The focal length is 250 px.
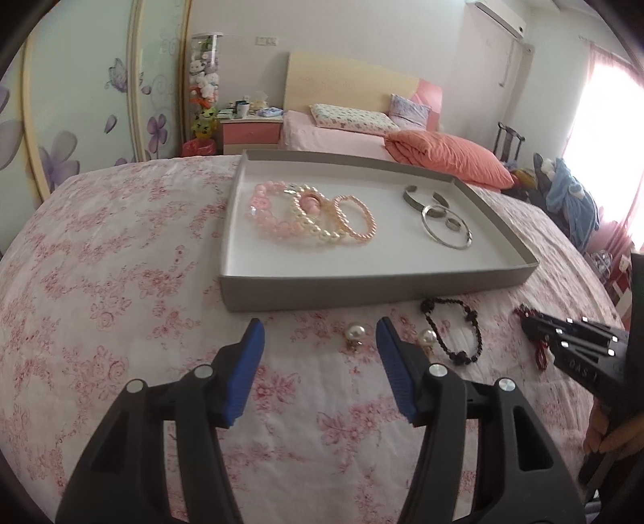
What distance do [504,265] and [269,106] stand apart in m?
2.125

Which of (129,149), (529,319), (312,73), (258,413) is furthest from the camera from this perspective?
(312,73)

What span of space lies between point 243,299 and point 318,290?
46 millimetres

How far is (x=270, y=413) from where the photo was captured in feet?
0.370

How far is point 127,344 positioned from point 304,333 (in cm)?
12.1

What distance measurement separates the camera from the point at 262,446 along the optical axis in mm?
99

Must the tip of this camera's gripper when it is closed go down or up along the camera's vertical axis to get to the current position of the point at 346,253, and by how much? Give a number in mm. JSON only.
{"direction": "up", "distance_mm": 43}

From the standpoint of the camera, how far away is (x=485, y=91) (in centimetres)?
178.5

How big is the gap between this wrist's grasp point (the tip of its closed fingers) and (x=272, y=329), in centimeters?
3.7

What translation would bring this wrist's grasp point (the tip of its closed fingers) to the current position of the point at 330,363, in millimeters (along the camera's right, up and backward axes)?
(6, -25, -10)

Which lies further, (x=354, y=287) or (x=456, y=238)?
(x=456, y=238)

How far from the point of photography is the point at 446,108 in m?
1.949

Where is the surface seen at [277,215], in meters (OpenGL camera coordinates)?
(-0.042, 0.045, -0.231)

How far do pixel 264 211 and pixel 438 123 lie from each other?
263.5 centimetres

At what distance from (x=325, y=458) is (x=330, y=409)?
29 millimetres

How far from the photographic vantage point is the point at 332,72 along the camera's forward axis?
158.5 cm

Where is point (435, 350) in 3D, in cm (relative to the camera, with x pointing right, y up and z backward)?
(8.2, -6.2, -15.6)

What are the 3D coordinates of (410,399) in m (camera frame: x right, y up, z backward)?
(0.029, -0.044, -0.068)

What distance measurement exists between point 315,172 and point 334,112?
1636 mm

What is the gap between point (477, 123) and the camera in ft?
6.848

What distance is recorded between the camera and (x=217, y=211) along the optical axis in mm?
227

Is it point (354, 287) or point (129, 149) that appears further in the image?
point (129, 149)

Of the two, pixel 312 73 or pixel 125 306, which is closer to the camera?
pixel 125 306

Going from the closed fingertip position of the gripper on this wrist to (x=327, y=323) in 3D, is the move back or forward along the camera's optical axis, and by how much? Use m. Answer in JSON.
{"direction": "forward", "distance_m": 0.030}

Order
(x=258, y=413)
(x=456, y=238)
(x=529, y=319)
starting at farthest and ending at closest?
(x=456, y=238)
(x=529, y=319)
(x=258, y=413)

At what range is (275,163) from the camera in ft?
0.934

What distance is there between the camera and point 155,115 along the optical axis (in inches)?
43.88
